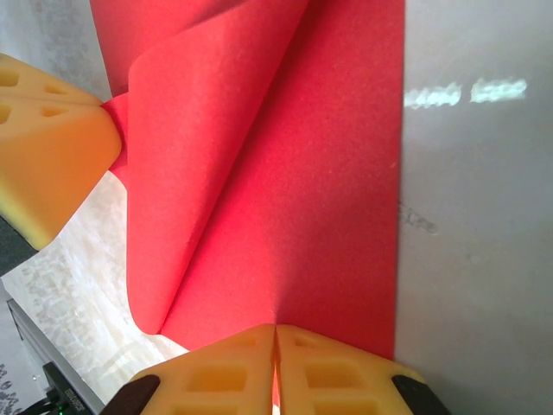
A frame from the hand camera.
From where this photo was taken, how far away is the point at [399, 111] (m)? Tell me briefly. The camera is separated from the point at [399, 111] by 0.054 m.
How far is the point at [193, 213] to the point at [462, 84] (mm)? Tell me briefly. As the crow flies, the point at [193, 213] to the point at [462, 84] is 63 mm.
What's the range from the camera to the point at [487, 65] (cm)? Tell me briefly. From where the picture was taken, the point at [487, 65] is about 4.5 cm away.
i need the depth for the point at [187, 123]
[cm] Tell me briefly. Along the camera's viewing axis, the point at [187, 123] is 6.8 cm out.
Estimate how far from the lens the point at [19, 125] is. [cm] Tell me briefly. The point at [19, 125] lies at roughly 7.0 cm from the camera.
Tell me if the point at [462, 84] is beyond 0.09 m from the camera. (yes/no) No
